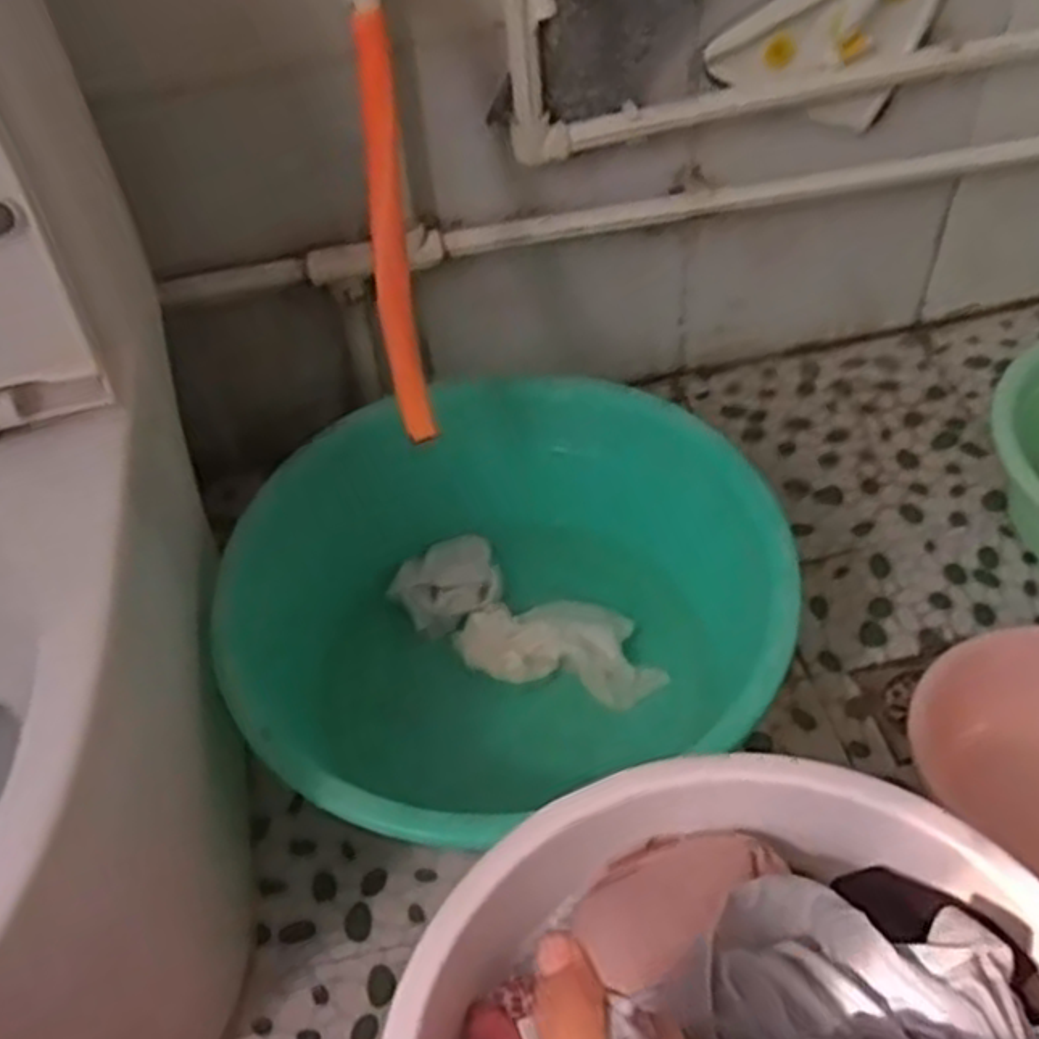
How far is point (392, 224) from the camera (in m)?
0.813
